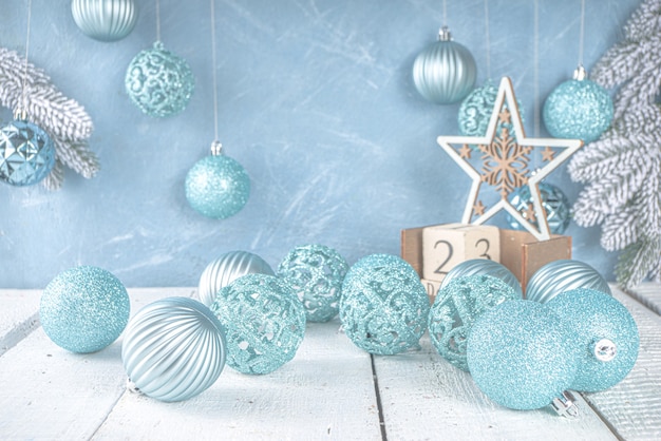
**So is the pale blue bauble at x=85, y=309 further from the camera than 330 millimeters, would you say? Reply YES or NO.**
YES

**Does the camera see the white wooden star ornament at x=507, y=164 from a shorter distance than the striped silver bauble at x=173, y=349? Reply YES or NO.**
NO

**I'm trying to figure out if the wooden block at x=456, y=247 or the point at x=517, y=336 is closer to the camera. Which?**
the point at x=517, y=336

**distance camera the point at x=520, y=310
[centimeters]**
61.8 centimeters

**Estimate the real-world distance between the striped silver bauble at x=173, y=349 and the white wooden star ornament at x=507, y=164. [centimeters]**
33.8 centimeters

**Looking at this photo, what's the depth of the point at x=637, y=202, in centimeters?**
90.2 centimeters

